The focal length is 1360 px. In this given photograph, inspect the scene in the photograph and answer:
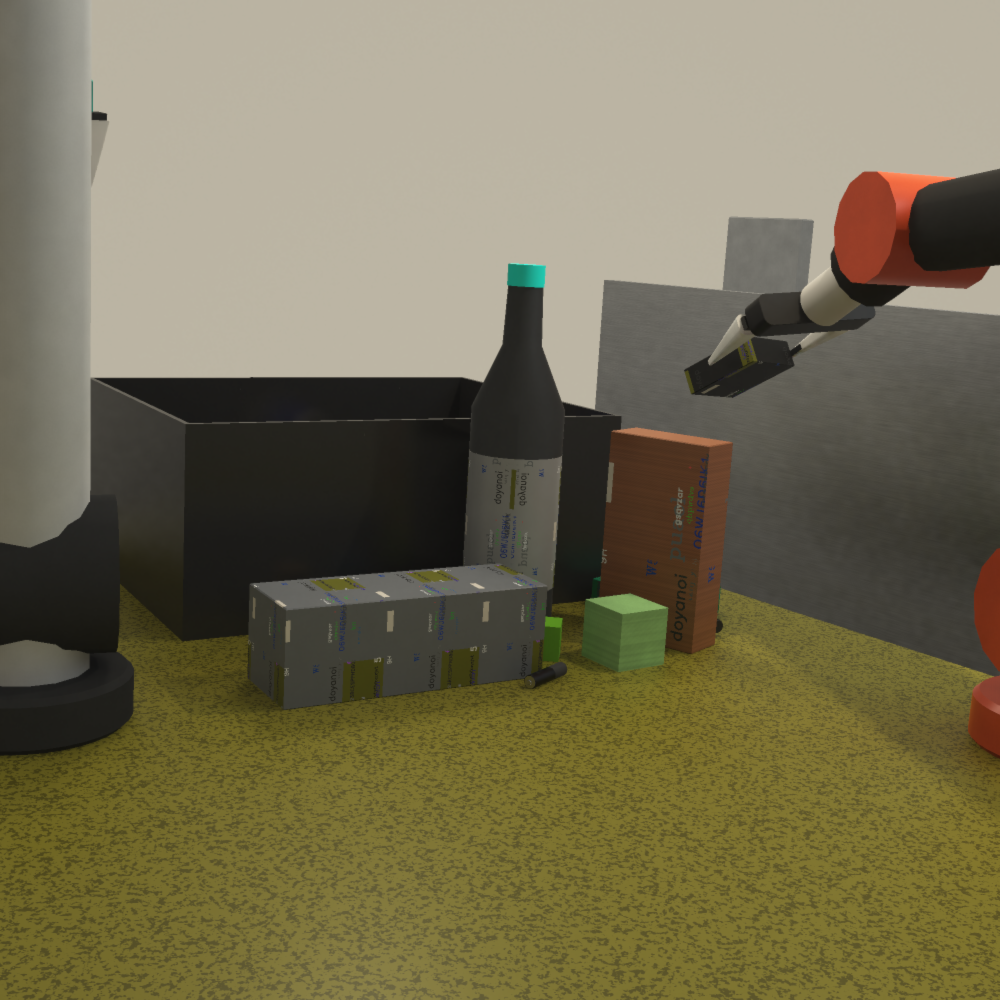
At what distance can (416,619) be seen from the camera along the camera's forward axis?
0.96m

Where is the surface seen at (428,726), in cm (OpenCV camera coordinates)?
(-4.7, 15.0, 90.5)

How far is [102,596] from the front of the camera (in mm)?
826

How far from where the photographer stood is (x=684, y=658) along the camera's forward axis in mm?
1088

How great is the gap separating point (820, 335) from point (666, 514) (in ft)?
1.07

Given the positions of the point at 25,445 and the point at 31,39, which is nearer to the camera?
the point at 31,39

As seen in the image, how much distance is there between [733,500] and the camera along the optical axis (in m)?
1.64

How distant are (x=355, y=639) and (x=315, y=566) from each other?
0.583 ft

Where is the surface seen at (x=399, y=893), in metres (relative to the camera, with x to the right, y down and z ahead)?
(-0.050, 0.195, 0.675)

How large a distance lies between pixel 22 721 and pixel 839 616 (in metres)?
0.98

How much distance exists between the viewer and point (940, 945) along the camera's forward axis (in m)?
0.66

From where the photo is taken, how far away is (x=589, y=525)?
123.0cm

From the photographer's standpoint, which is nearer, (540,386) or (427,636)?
(427,636)

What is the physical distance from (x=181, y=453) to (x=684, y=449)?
0.39 metres

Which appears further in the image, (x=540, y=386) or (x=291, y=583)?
(x=540, y=386)

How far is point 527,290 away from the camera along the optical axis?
3.524 feet

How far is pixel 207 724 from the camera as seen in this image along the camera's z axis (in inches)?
34.88
